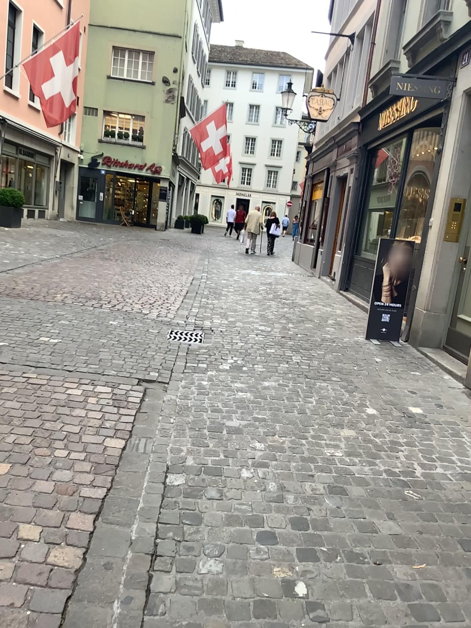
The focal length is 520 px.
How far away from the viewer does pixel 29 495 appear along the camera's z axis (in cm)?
229

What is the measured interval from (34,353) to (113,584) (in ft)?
8.72

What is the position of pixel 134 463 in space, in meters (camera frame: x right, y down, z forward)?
(-0.52, 0.82, 2.73)

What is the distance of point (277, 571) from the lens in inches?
79.3

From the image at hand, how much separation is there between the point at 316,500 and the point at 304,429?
862 millimetres

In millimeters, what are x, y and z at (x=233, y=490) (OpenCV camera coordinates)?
(-8, 909, 2584)

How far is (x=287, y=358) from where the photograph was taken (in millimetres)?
4922

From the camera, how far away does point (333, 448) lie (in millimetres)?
3164

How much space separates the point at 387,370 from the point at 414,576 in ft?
9.49

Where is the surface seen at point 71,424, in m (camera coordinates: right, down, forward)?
(-0.96, 0.69, 3.05)

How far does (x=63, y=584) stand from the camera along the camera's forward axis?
1.81 metres

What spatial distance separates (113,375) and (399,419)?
84.4 inches

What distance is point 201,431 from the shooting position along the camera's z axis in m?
3.21

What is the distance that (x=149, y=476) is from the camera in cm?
262

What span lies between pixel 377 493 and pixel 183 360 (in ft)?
7.51

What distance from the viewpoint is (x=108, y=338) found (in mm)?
4871

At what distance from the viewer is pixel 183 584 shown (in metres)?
1.90

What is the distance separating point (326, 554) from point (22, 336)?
10.9ft
